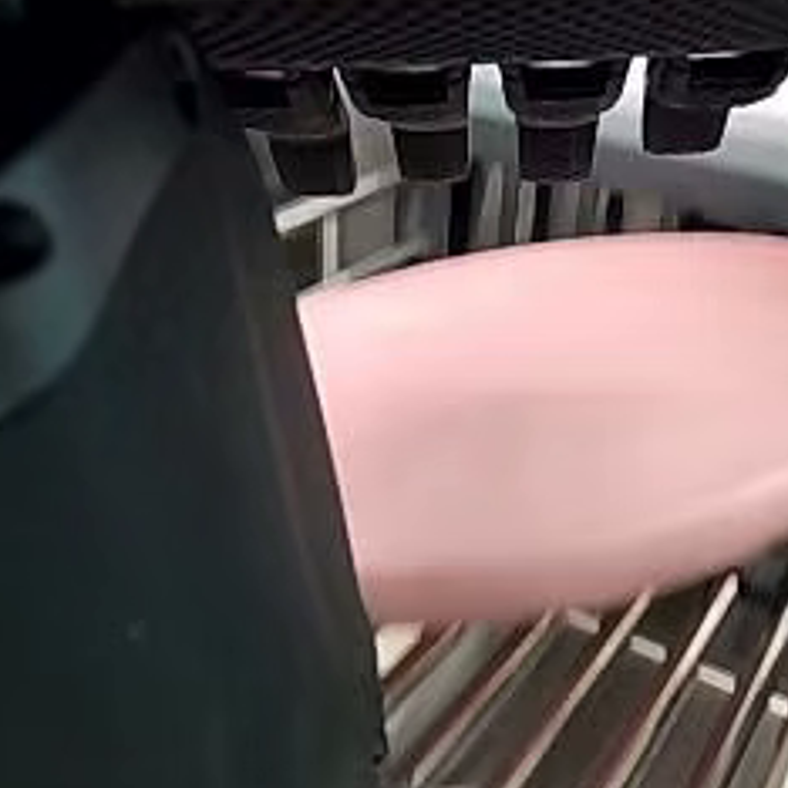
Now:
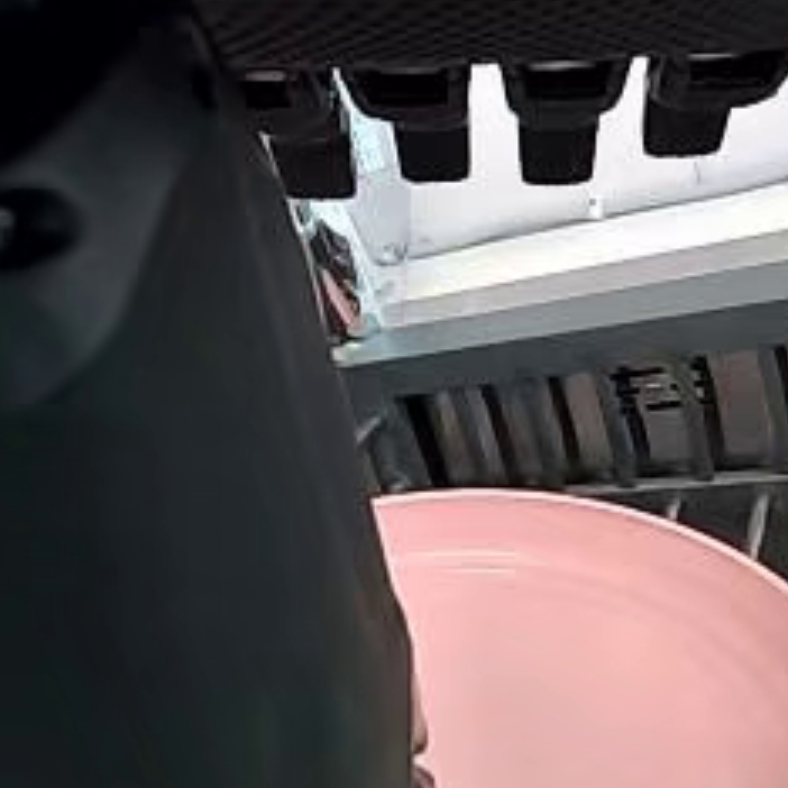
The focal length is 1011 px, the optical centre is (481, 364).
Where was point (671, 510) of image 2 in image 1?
hidden
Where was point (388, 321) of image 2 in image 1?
hidden
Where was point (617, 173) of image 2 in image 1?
hidden
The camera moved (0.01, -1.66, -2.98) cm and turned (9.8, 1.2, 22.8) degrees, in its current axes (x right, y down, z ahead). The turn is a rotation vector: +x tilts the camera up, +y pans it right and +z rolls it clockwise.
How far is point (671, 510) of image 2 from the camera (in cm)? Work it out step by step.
Match in image 1: hidden, so can't triangulate
Depth ≈ 36.3 cm
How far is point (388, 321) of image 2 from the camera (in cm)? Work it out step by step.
Match in image 1: hidden, so can't triangulate
Depth ≈ 44.6 cm
